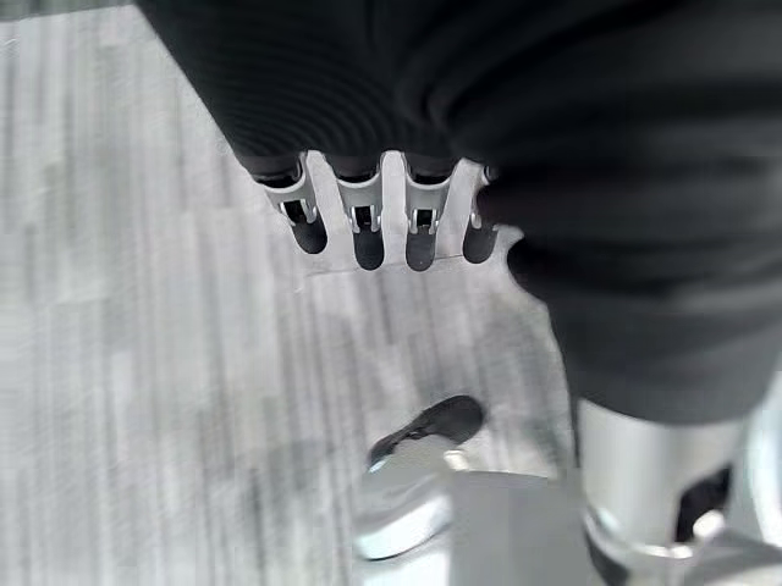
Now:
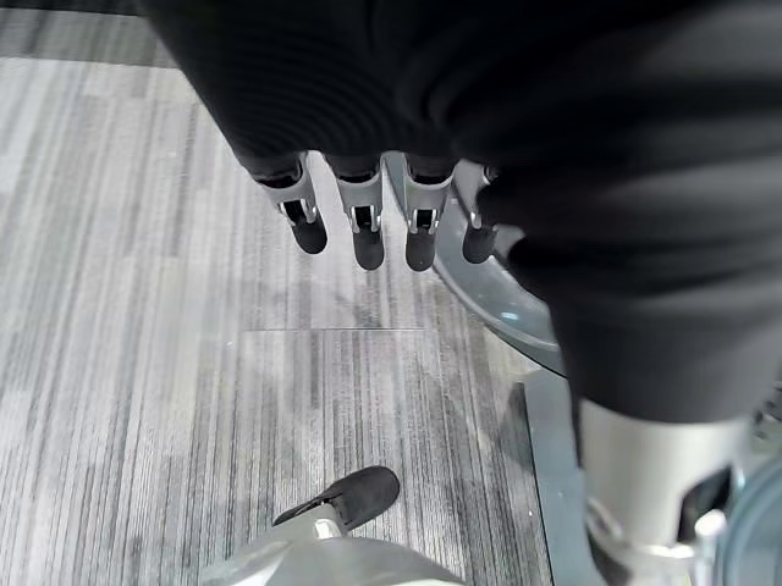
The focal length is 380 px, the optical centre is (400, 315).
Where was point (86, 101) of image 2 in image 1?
[106, 53]
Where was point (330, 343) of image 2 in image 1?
[396, 279]
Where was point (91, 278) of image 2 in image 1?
[158, 239]
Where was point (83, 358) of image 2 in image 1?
[170, 316]
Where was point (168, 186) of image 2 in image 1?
[207, 131]
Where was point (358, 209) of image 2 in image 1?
on the gripper
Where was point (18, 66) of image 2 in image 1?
[33, 23]
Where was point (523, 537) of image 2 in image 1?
hidden
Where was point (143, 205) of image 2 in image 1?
[188, 156]
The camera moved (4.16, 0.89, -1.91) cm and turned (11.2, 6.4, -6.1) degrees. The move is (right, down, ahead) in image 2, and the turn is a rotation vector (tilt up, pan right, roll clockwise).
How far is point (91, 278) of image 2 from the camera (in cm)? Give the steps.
Same point in image 1: (158, 239)
Lens distortion: small
Without the rotation = (158, 239) rotated by (-11.2, -6.4, 6.1) degrees = (108, 282)
Parallax in x = 108 - 91 = 17 px
Pixels from centre = 108 - 400 = -292 px
Depth = (focal length * move right - pixels from centre * move ahead) / parallax = (380 * 4.16 - (-292) * (-1.91)) / 17 = (1580.8 - 557.72) / 17 = 1023.08 / 17 = 60.2 cm
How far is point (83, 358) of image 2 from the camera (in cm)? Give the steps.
Same point in image 1: (170, 316)
Lens distortion: small
Without the rotation = (170, 316) rotated by (-11.2, -6.4, 6.1) degrees = (101, 365)
Parallax in x = 101 - 83 = 18 px
Pixels from centre = 101 - 400 = -299 px
Depth = (focal length * move right - pixels from centre * move ahead) / parallax = (380 * 4.16 - (-299) * (-1.91)) / 18 = (1580.8 - 571.09) / 18 = 1009.71 / 18 = 56.1 cm
